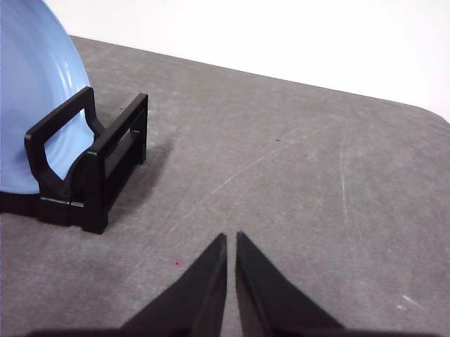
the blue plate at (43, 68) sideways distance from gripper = 19 cm left
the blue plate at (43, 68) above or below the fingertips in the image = above
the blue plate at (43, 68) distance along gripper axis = 23 cm
